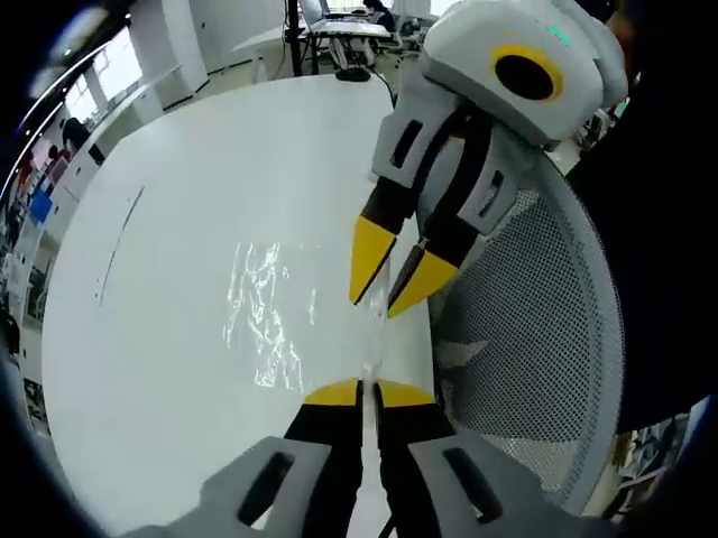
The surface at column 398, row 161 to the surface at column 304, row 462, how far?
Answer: ~134 mm.
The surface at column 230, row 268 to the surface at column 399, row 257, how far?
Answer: ~216 mm.
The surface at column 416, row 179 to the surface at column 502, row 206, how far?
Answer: ~52 mm.
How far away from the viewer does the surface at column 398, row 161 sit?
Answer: ~117 mm.
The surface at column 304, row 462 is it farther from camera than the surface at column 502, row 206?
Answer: No.
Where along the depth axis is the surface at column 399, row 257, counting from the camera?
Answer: ~284 mm.
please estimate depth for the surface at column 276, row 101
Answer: ~464 mm.
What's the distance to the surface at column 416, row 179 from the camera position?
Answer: ~119 mm.
